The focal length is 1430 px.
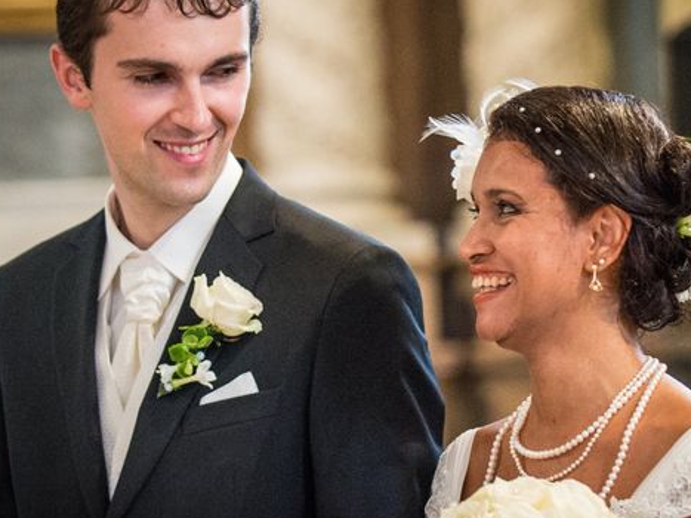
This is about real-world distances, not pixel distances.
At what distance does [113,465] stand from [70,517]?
109 millimetres

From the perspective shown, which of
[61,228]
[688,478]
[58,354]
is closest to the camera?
[688,478]

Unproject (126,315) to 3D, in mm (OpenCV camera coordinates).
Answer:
(-355, 92, 2334)

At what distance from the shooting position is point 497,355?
6620mm

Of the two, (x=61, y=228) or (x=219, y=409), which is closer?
(x=219, y=409)

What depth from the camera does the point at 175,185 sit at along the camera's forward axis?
2.23 meters

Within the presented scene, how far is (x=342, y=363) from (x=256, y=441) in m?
0.17

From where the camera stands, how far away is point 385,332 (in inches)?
84.1

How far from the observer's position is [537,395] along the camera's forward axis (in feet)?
7.42

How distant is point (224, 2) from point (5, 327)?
706 mm

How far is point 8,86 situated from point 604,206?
17.6ft

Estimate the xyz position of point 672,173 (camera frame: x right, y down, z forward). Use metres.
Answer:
(0.50, -0.13, 2.17)

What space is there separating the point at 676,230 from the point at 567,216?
19 centimetres

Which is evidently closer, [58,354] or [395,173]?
[58,354]

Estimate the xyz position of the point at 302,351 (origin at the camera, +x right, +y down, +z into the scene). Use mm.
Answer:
(-65, 140, 2167)

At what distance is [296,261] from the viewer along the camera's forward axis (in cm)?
225

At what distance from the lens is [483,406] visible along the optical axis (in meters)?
6.49

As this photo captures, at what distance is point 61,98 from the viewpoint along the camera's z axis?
23.1 feet

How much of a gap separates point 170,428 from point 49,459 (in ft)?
0.87

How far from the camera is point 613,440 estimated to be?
2.13 meters

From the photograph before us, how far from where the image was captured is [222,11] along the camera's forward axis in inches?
86.2

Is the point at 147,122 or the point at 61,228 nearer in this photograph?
the point at 147,122

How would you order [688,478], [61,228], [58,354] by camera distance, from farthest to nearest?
[61,228] > [58,354] > [688,478]
